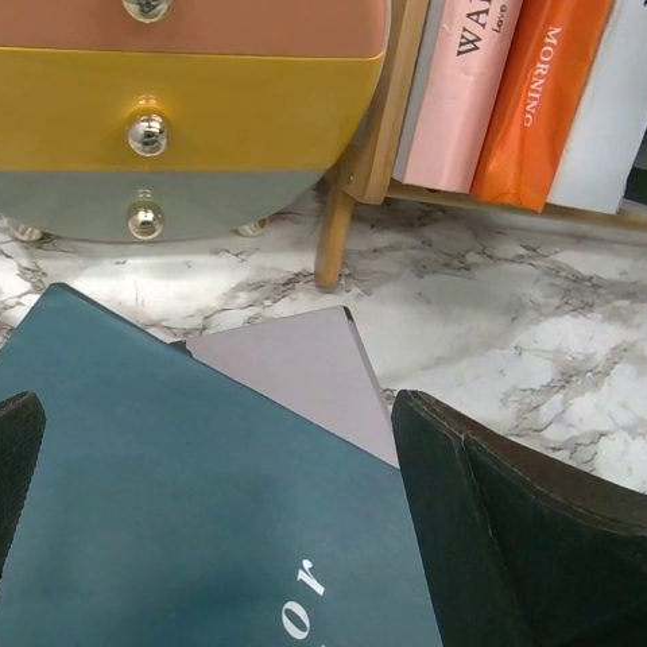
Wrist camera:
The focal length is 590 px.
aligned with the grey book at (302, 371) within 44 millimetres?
No.

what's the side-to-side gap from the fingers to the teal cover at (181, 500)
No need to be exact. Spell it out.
Left by fifteen millimetres.

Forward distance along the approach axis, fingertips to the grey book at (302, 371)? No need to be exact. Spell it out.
Seventy-seven millimetres.

